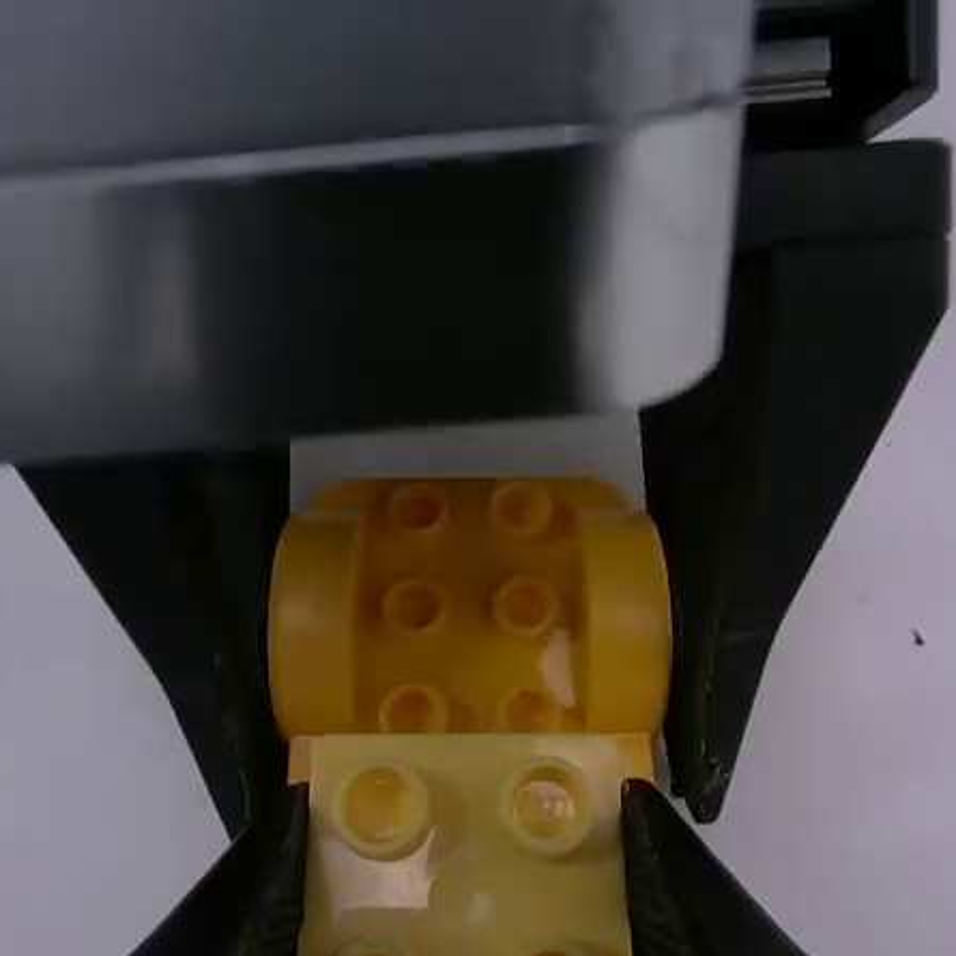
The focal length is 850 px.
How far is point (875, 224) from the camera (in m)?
0.081
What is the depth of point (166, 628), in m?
0.102
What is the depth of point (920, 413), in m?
0.170
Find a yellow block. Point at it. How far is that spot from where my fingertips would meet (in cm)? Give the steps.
Where the fingertips would meet: pixel (470, 834), depth ~ 9.5 cm
Yellow block: pixel (465, 892), depth ~ 8.1 cm
Ahead = object depth - fingertip depth = 8.1 - 9.5 = -1.4 cm
Right of the fingertips ~ -0.1 cm
Down from the fingertips ~ 0.1 cm
Total distance = sqrt(ahead**2 + right**2 + down**2) = sqrt((-1.4)**2 + (-0.1)**2 + 0.1**2) = 1.4 cm
